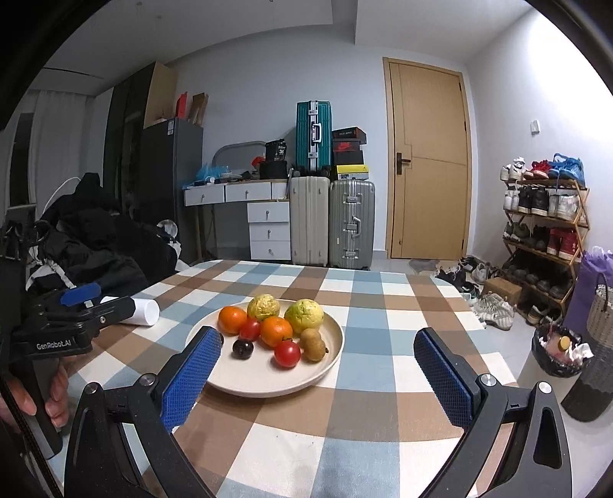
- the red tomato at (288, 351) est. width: 2.9 cm
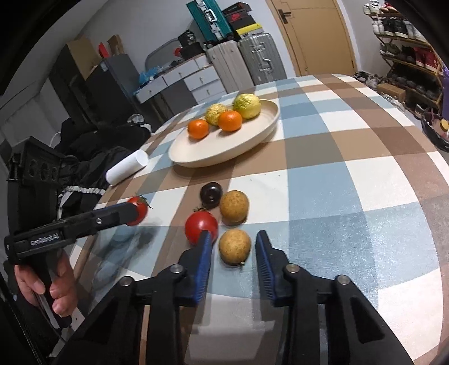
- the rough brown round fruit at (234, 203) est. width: 2.5 cm
